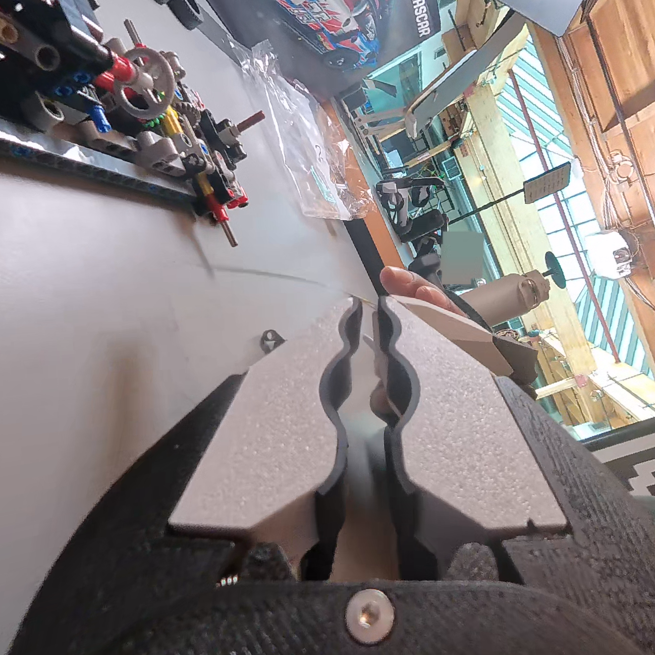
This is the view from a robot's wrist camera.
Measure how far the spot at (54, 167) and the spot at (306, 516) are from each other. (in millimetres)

166

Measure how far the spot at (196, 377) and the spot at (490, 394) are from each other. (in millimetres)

142

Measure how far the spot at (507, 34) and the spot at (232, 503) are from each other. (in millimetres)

1419

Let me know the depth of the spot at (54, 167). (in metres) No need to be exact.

0.17

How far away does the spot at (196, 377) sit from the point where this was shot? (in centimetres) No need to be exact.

19

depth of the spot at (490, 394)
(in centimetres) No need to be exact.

9

